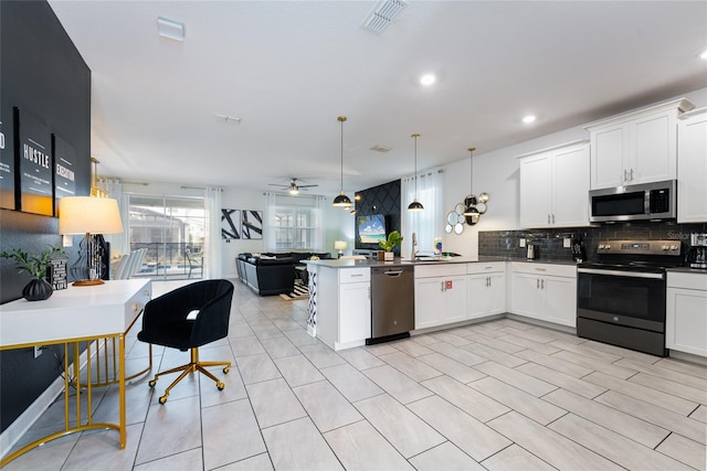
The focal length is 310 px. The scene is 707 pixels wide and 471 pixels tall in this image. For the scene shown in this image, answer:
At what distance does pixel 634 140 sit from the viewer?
330cm

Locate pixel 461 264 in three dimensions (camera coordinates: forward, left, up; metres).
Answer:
(3.99, -1.41, -0.38)

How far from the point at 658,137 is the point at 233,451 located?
463 cm

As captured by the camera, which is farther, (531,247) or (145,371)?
(531,247)

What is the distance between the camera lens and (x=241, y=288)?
7164mm

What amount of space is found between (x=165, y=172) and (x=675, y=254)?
874cm

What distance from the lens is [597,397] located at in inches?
89.0

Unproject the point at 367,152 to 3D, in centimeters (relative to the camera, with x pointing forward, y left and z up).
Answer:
(536, -24, 146)

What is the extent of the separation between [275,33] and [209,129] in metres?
2.43

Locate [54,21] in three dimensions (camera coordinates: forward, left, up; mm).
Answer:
(2143, 2099, 1505)

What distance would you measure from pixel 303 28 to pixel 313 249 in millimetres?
8408

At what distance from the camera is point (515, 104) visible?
11.4 feet

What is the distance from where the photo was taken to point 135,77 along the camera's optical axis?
2.92 meters

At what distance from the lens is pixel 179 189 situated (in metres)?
8.54

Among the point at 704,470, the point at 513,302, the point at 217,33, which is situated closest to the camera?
the point at 704,470

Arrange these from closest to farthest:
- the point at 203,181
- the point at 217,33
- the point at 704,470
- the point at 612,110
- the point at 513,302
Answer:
the point at 704,470 → the point at 217,33 → the point at 612,110 → the point at 513,302 → the point at 203,181

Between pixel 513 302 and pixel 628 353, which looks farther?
pixel 513 302

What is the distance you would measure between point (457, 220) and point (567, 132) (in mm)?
2197

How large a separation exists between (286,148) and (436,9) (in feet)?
11.5

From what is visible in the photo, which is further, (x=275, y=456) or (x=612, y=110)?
(x=612, y=110)

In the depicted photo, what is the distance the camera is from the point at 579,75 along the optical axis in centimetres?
285

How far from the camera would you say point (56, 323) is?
1.55 meters

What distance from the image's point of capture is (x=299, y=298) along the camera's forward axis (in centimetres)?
589
